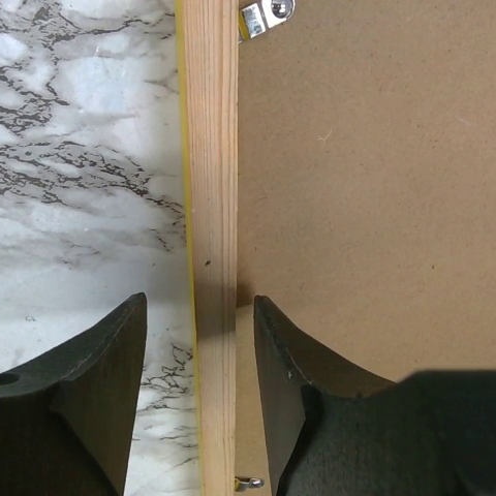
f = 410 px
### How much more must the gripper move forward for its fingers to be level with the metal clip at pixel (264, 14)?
Approximately 0.044 m

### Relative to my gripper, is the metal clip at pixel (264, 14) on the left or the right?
Right

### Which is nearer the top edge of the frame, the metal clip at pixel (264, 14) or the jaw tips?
The metal clip at pixel (264, 14)

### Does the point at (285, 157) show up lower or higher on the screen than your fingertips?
Higher

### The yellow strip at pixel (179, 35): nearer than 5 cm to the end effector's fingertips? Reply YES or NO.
NO

